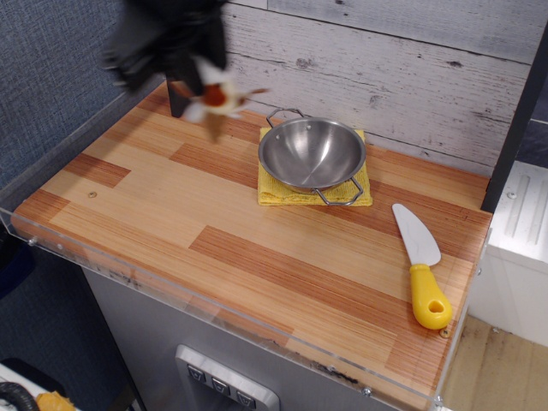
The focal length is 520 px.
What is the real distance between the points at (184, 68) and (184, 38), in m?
0.018
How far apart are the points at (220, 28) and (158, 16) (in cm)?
4.8
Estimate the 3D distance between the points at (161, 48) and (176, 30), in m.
0.017
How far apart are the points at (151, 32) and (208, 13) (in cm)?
3.8
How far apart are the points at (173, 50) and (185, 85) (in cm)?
3.1
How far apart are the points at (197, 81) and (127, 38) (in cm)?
5.7
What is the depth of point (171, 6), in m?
0.276
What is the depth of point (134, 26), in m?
0.285
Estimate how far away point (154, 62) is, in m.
0.300
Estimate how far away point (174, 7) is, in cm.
27.8
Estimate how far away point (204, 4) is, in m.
0.302
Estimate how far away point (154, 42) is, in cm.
29.3
